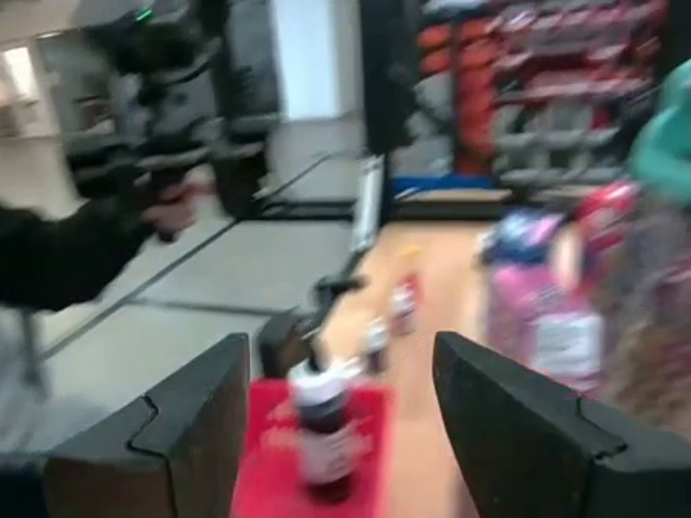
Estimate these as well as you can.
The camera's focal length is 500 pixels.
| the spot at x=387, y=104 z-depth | 76.2 centimetres. |
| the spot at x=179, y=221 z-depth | 52.3 centimetres. |
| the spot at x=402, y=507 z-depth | 32.6 centimetres. |
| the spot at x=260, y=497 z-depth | 33.7 centimetres. |
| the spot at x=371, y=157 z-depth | 79.1 centimetres. |
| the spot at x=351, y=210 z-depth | 86.4 centimetres. |
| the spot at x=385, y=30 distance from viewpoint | 72.1 centimetres. |
